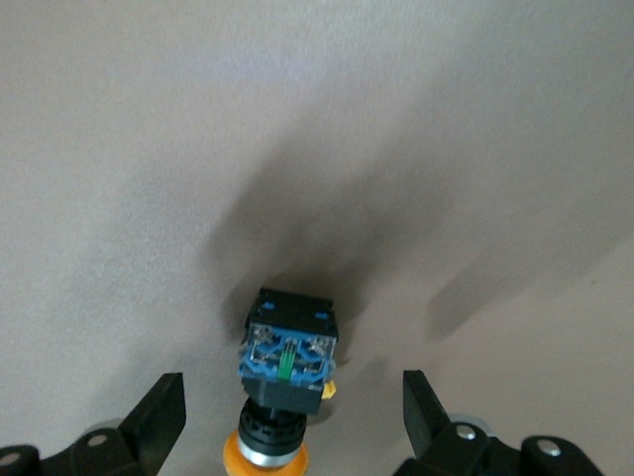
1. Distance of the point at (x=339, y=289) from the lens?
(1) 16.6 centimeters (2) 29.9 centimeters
1
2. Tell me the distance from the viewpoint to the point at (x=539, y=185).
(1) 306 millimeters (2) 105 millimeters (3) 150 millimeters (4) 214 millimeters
3
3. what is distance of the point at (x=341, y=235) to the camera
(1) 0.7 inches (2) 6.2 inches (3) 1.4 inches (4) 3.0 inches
2
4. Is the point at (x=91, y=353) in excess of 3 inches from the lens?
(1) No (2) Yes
2
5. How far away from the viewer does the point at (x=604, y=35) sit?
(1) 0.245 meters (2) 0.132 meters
2
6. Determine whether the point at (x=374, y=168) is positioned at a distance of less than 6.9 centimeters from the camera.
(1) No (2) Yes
1
